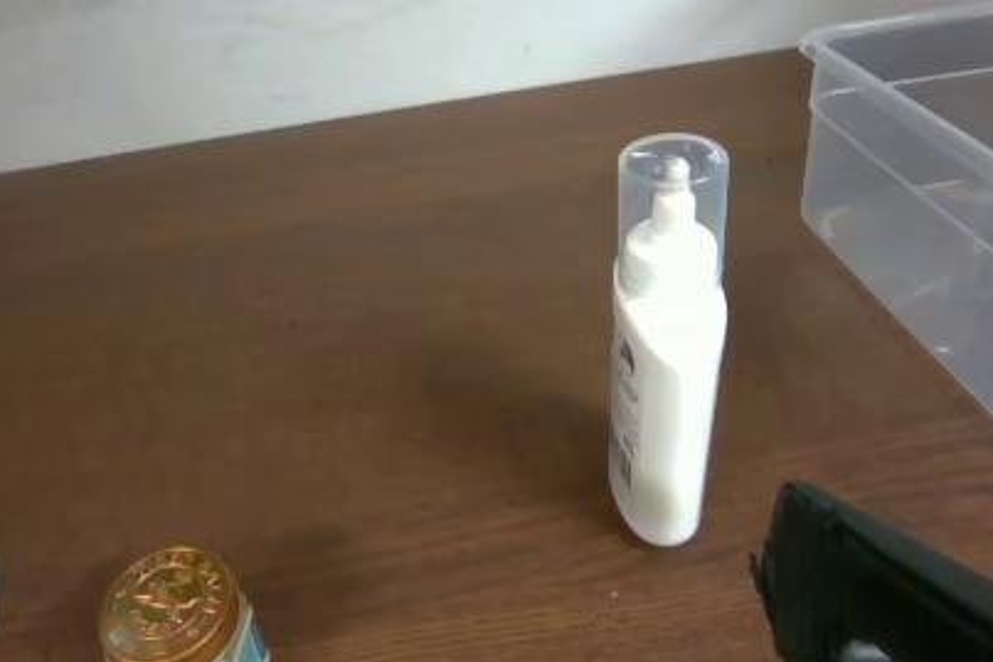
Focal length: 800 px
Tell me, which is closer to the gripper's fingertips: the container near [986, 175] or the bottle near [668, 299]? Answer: the bottle
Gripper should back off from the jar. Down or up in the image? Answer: up
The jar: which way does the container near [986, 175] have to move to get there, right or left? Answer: left
